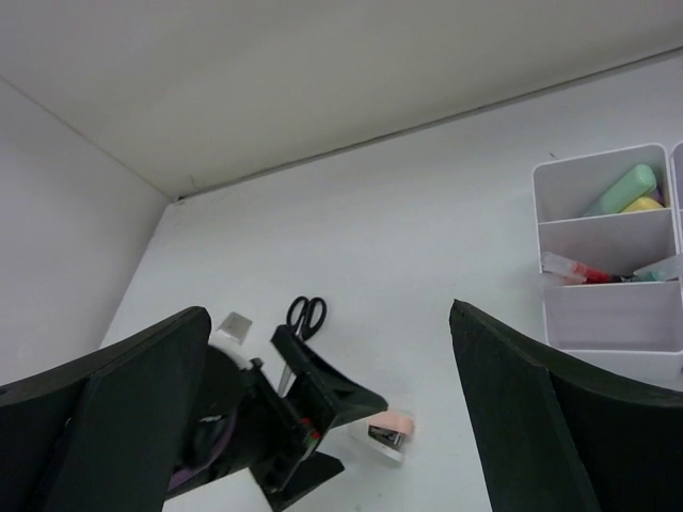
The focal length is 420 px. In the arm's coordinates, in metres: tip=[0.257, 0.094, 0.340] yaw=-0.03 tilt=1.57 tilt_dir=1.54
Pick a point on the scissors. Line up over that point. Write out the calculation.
Scissors: pixel (310, 308)
Spot straight below the gripper: (524, 485)
Gap right in the image ≈ -0.220 m
Gap up in the image ≈ 0.243 m
Image right, in the arm's axes = (cos(yaw), sin(yaw)) = (cos(-0.03), sin(-0.03)) = (1.000, -0.030)
Image up, in the arm's axes = (-sin(yaw), cos(yaw)) = (0.030, 1.000)
Move = gap right · image right + gap up · image up = -0.220 · (1.000, -0.030) + 0.243 · (0.030, 1.000) = (-0.213, 0.250) m
New position = tip + move = (0.257, 0.094) + (-0.213, 0.250) = (0.044, 0.344) m
Length of the move = √((-0.213)² + 0.250²) = 0.328 m
Lined up before the move (within 0.02 m)? 0.328 ≥ 0.02, so no
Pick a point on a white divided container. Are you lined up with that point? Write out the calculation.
White divided container: pixel (622, 328)
Spot straight below the gripper: (524, 485)
Gap right in the image ≈ 0.119 m
Gap up in the image ≈ 0.107 m
Image right, in the arm's axes = (cos(yaw), sin(yaw)) = (cos(-0.03), sin(-0.03)) = (1.000, -0.030)
Image up, in the arm's axes = (-sin(yaw), cos(yaw)) = (0.030, 1.000)
Move = gap right · image right + gap up · image up = 0.119 · (1.000, -0.030) + 0.107 · (0.030, 1.000) = (0.122, 0.103) m
New position = tip + move = (0.257, 0.094) + (0.122, 0.103) = (0.379, 0.197) m
Length of the move = √(0.122² + 0.103²) = 0.160 m
Lined up (within 0.02 m)? 0.160 ≥ 0.02, so no
